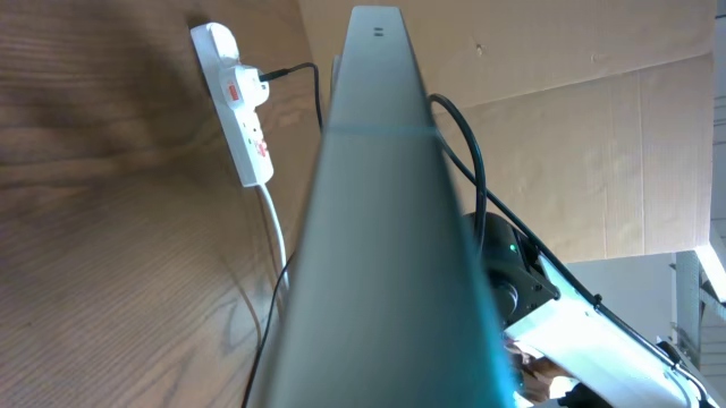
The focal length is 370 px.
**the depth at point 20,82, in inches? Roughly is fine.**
The distance from the camera to point 20,82 is 10 in.

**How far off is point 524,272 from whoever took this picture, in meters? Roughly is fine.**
The distance from the camera to point 524,272 is 0.25 m.

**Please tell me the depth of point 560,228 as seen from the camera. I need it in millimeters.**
Point 560,228 has a depth from the camera of 861 mm.

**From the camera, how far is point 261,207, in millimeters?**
In this image, the depth of point 261,207 is roughly 541 mm.

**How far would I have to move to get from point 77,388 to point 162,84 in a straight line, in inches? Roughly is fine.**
Measured point to point, point 77,388 and point 162,84 are 11 in apart.

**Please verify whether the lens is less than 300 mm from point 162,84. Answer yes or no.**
no

